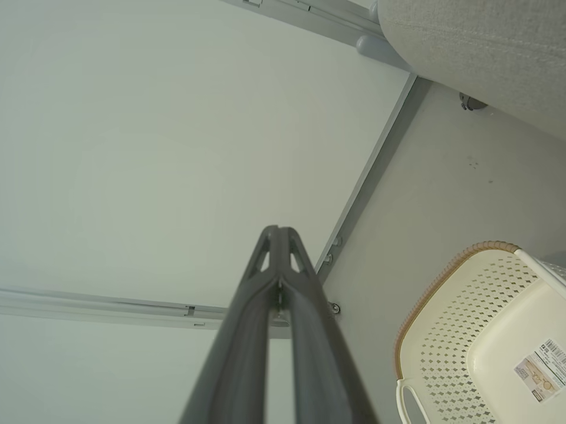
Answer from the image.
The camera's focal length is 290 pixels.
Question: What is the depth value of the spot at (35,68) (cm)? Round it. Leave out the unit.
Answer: 59

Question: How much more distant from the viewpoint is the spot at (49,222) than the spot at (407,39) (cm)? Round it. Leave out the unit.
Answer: 45

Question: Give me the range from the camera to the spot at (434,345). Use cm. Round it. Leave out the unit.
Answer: 51

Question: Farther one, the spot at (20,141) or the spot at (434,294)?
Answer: spot at (20,141)

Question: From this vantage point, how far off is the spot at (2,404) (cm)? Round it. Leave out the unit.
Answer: 68

